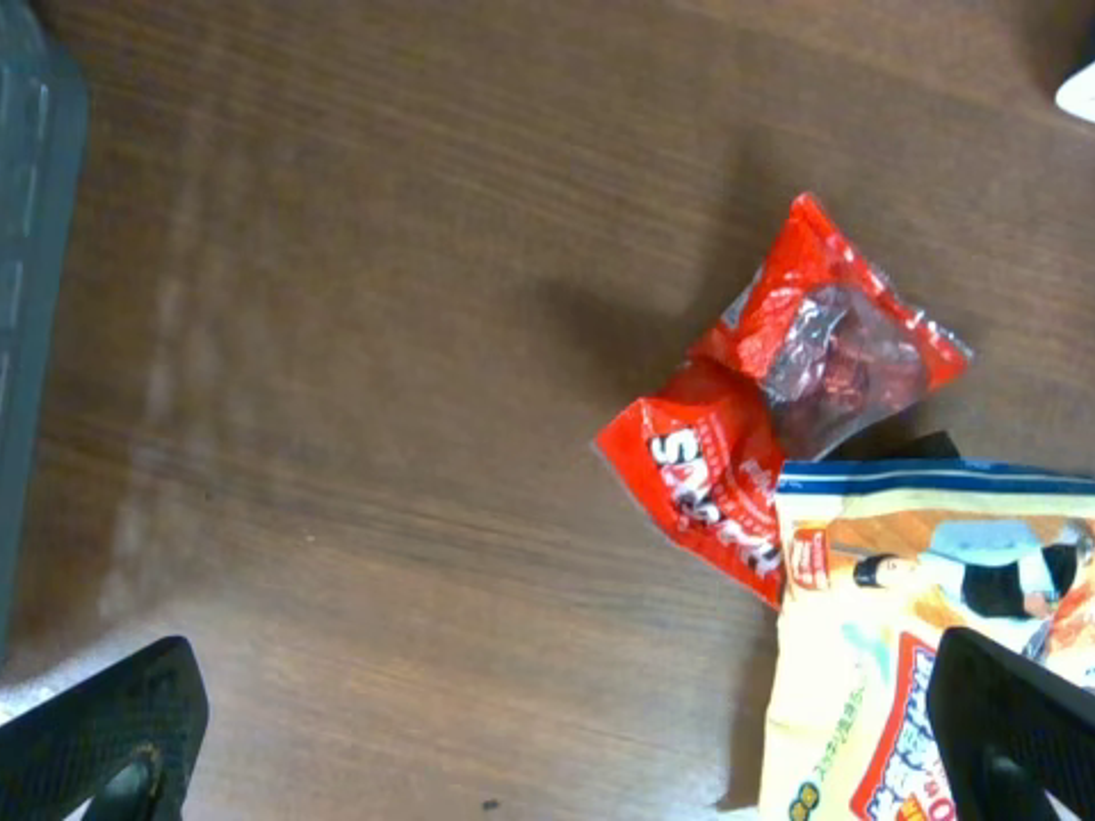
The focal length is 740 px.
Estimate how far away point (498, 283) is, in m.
0.335
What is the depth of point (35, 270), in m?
0.307
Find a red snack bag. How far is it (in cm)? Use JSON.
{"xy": [822, 356], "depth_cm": 30.9}
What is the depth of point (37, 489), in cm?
34.4
